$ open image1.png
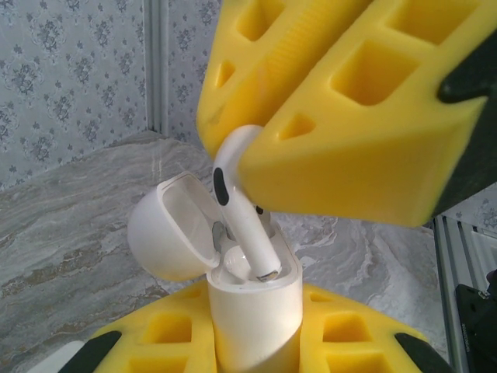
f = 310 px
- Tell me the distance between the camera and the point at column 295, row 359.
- 6.6 cm
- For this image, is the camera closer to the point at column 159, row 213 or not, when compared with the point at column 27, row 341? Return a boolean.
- true
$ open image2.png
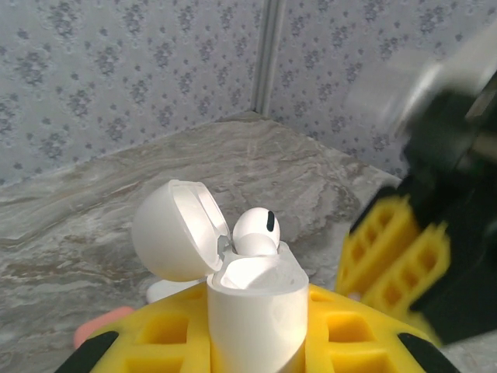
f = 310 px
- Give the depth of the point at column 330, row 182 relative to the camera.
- 60.4 cm
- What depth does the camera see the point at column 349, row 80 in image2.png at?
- 71.7 cm
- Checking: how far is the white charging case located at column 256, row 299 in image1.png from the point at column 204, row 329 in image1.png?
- 1.7 cm
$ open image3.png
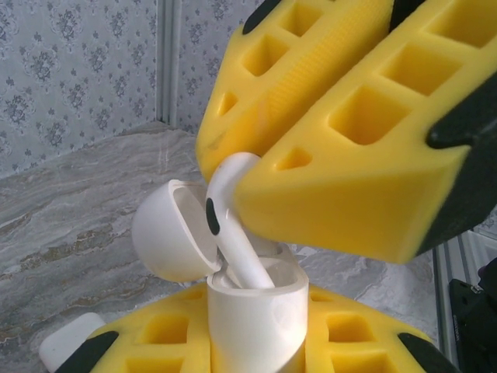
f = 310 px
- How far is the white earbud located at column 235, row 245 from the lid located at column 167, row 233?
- 1.4 cm
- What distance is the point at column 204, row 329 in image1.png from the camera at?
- 6.8 cm
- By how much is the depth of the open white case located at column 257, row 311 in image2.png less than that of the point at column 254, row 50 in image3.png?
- 2.0 cm
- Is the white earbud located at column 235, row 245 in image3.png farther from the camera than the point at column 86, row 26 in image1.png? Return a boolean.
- false
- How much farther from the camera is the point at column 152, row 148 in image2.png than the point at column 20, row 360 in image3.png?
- 33.0 cm
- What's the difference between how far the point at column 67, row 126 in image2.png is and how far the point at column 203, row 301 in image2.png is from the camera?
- 45.0 cm
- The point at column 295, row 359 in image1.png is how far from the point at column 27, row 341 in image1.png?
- 36.9 cm
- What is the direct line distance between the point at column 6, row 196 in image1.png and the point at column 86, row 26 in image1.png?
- 34.6 cm
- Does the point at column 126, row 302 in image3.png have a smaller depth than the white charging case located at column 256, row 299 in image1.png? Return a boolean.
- false
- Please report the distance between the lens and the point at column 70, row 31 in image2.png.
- 46.6 cm
